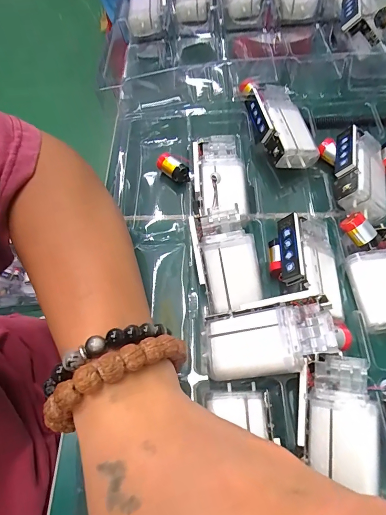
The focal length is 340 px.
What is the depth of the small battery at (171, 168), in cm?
30.1
